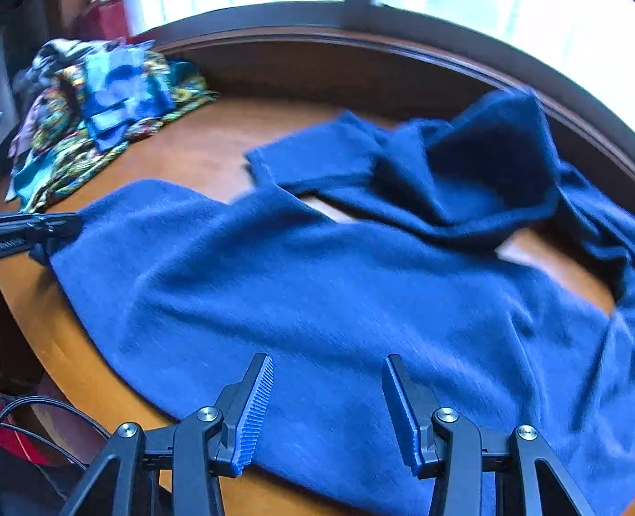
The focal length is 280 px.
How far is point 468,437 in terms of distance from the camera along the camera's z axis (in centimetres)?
5.6

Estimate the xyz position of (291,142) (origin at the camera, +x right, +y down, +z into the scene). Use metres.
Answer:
(-0.025, -0.110, 0.251)

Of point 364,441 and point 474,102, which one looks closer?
point 364,441

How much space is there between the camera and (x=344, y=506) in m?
0.092

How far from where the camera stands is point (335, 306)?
14.9 centimetres

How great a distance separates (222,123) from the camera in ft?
0.999

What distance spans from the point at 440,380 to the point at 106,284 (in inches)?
8.64

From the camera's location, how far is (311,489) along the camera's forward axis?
97 mm

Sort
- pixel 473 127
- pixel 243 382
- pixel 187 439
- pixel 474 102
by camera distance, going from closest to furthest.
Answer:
1. pixel 187 439
2. pixel 243 382
3. pixel 473 127
4. pixel 474 102

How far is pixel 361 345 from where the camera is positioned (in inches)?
5.24

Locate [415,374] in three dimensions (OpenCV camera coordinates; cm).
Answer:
(4.9, 5.7, 12.4)

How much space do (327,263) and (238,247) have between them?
0.054 m

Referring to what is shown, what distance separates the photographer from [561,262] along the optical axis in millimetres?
175

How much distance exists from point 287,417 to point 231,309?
66 millimetres

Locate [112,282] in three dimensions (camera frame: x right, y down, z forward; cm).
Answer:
(-14.5, 1.3, 15.9)

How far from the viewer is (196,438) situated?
5.9 cm

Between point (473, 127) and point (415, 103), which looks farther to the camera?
point (415, 103)

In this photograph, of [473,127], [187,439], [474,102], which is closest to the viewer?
[187,439]

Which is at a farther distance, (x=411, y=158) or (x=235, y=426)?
(x=411, y=158)

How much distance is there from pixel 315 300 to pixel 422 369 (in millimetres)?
68

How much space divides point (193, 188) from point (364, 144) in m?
0.159

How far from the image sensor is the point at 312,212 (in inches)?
6.93

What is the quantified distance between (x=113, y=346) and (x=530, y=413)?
243 millimetres
